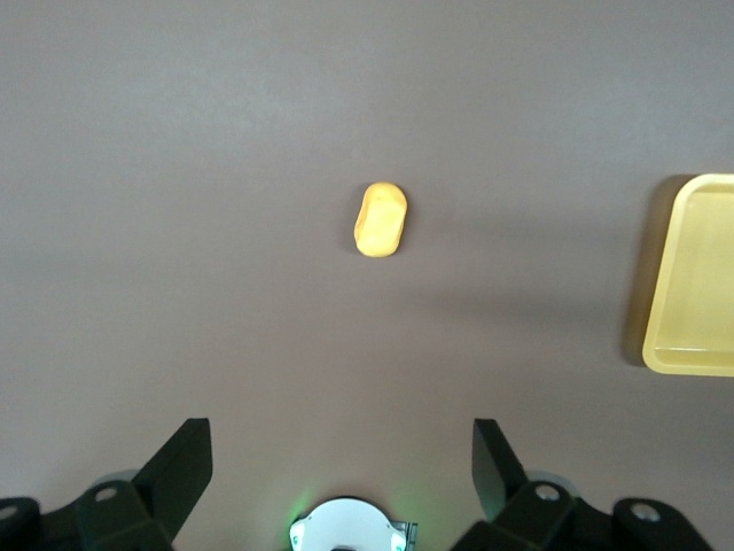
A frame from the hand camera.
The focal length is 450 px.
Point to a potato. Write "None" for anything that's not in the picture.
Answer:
(381, 222)
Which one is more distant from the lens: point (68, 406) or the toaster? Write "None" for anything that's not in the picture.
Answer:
None
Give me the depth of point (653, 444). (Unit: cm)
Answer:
64.9 centimetres
